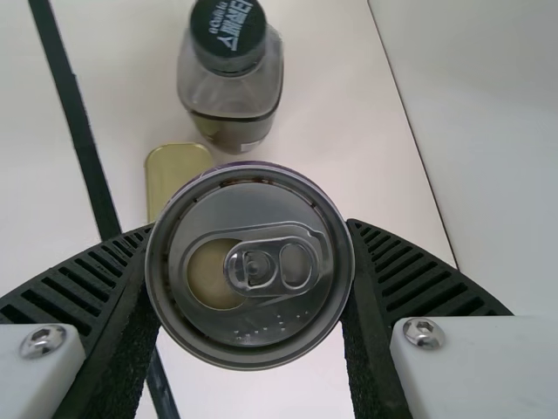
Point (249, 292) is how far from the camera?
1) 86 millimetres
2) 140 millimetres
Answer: 1
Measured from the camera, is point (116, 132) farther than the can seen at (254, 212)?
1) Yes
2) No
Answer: 1
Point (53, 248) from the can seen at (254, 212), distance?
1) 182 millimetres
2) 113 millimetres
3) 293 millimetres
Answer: 3
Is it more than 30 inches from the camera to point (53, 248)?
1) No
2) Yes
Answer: 1
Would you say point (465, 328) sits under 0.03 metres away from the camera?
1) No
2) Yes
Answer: 1
